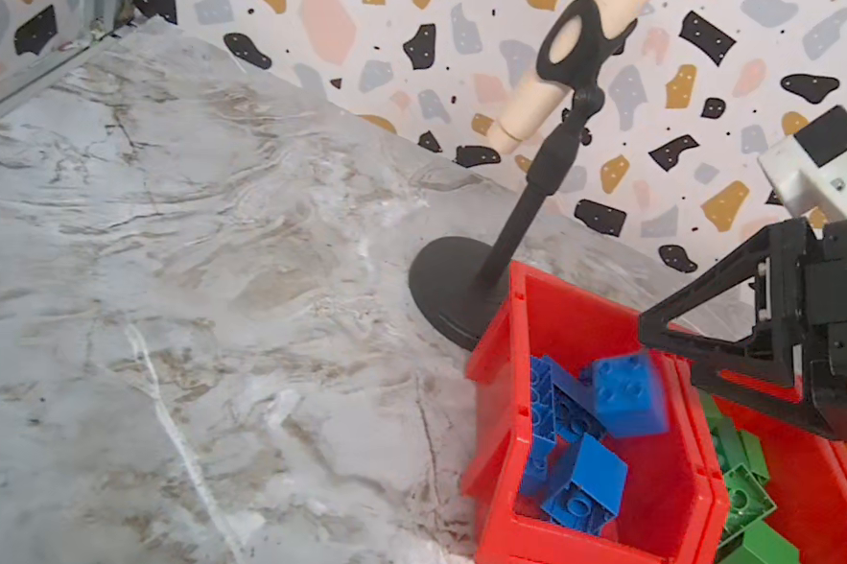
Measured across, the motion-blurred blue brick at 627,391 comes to 4.6cm.
